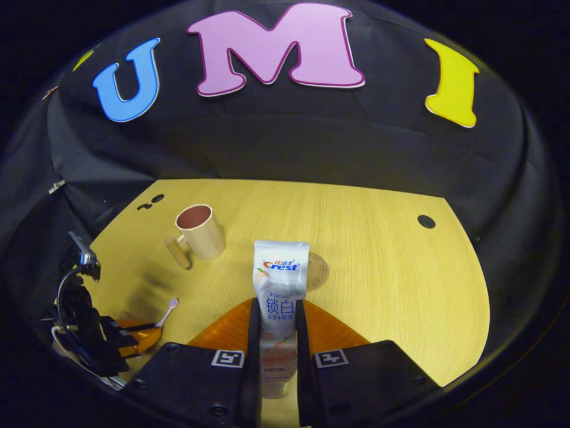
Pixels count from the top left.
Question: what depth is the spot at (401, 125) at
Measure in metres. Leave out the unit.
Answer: 0.341

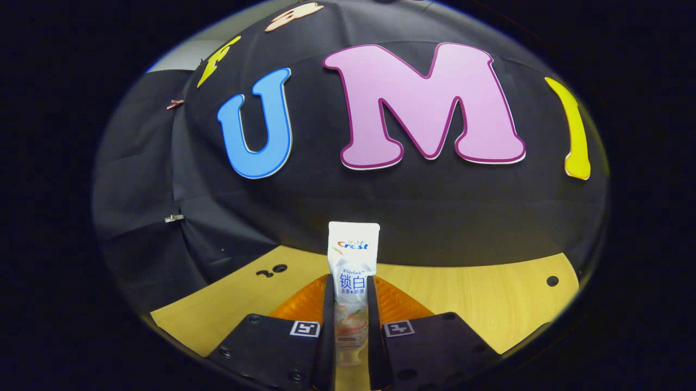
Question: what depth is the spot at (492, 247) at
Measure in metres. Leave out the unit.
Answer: 0.309

